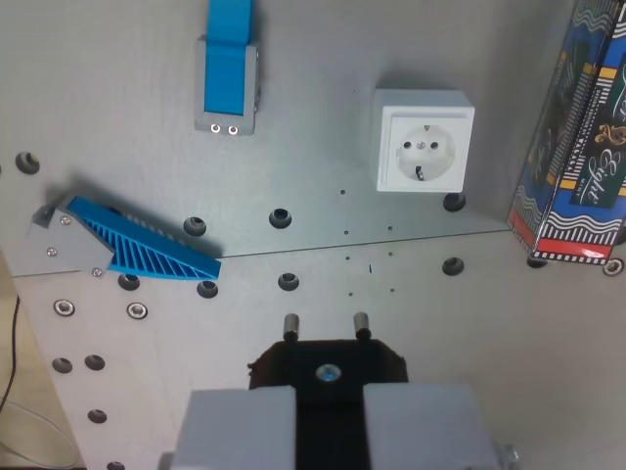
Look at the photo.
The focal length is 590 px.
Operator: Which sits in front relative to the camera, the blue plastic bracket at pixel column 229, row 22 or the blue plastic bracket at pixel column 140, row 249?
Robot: The blue plastic bracket at pixel column 229, row 22
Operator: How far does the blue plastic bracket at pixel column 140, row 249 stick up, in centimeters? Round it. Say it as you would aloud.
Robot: Four centimetres
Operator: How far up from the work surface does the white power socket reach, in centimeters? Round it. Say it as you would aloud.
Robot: Five centimetres
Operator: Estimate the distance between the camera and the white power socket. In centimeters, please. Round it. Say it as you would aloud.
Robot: Forty-two centimetres
